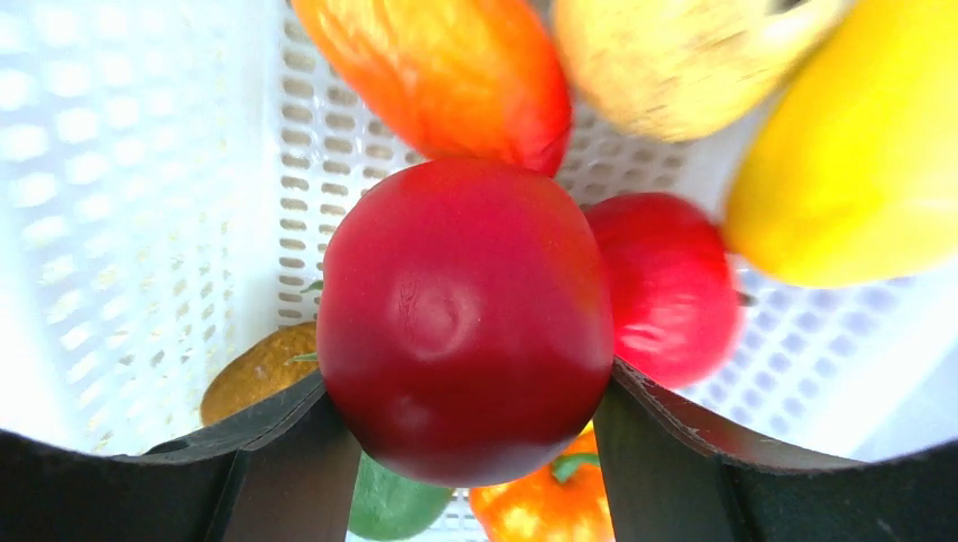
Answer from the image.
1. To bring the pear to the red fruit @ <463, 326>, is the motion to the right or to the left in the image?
Left
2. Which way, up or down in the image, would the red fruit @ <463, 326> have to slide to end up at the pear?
Up
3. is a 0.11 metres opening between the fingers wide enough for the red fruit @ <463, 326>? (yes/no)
Yes
